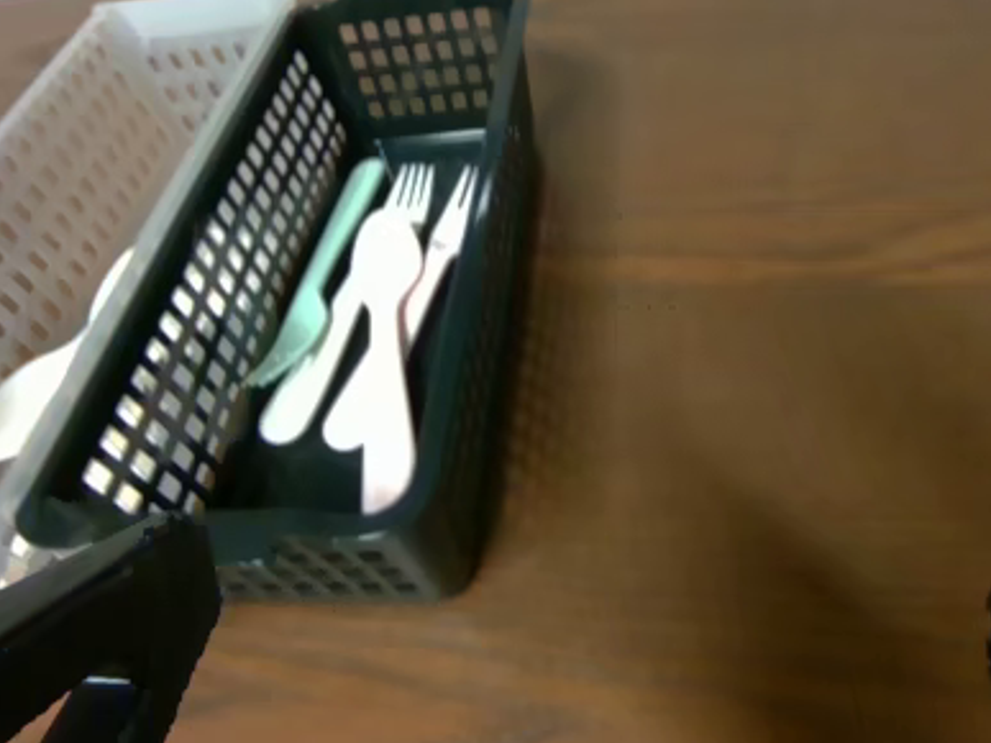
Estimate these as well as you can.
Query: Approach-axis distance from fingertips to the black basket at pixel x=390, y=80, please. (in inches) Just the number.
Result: 14.7
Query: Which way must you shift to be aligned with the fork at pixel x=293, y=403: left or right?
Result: left
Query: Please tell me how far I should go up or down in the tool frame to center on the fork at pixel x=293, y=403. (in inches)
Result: 4.7 down
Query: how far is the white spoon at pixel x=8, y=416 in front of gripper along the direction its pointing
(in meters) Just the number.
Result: 0.226
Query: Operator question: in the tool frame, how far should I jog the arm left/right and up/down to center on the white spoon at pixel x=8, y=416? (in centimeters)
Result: 25.5 to the left, then 12.8 down
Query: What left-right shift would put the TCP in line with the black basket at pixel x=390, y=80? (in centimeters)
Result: 11.2 to the left
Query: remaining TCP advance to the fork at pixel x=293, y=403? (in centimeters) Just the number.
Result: 22.5
